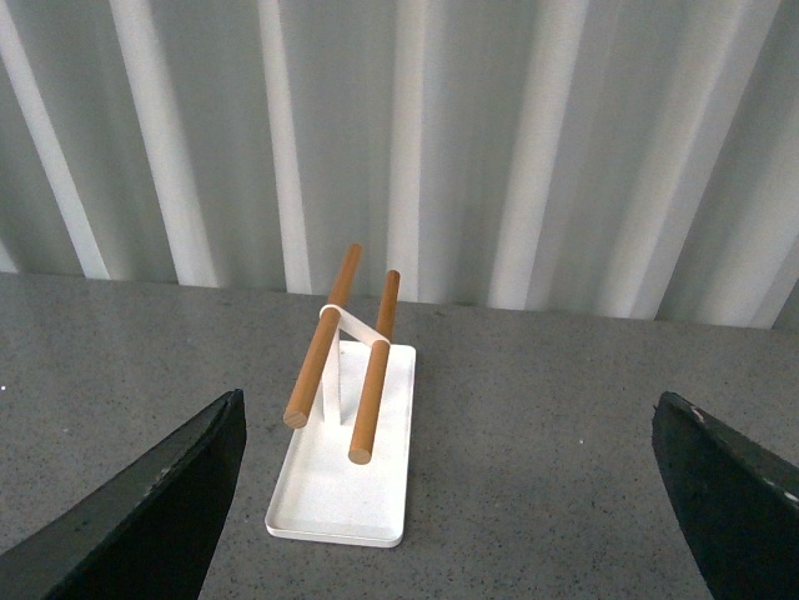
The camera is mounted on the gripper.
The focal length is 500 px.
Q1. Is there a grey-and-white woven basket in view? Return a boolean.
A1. False

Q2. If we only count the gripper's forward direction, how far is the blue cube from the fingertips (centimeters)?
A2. I don't see a blue cube.

